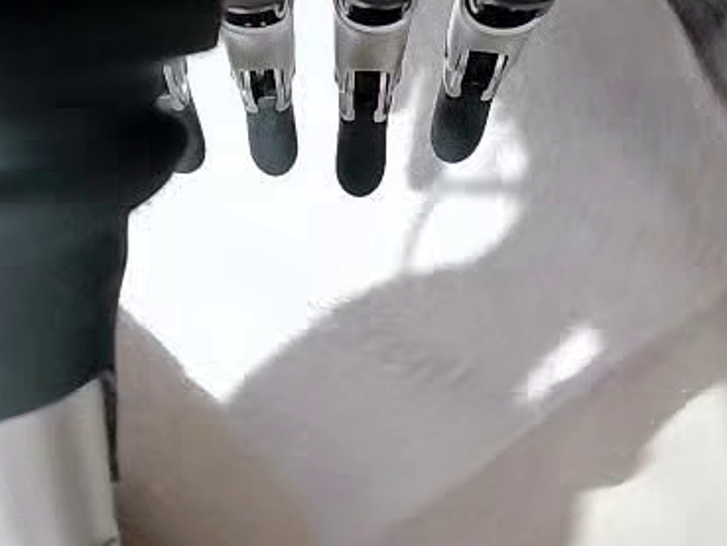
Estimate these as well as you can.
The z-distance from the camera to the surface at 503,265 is 33.5 centimetres.
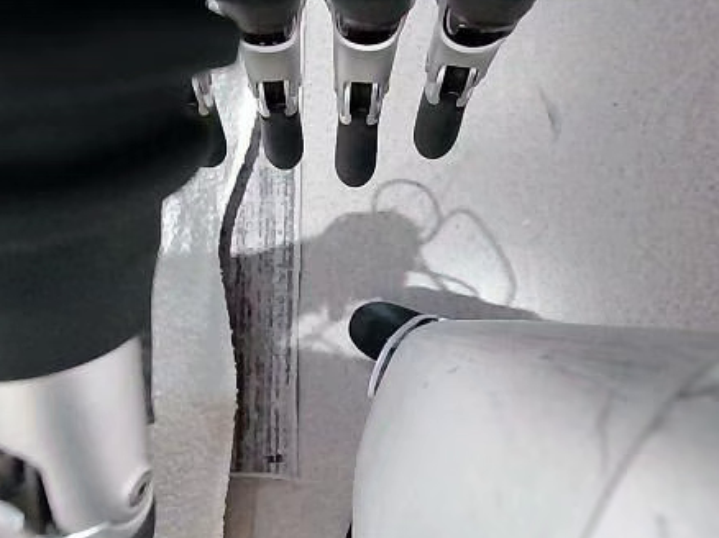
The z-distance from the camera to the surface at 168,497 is 39.6 centimetres.
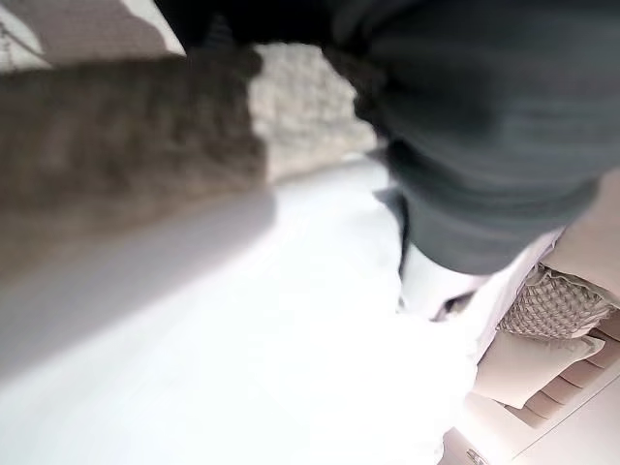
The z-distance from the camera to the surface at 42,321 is 11.7 centimetres.
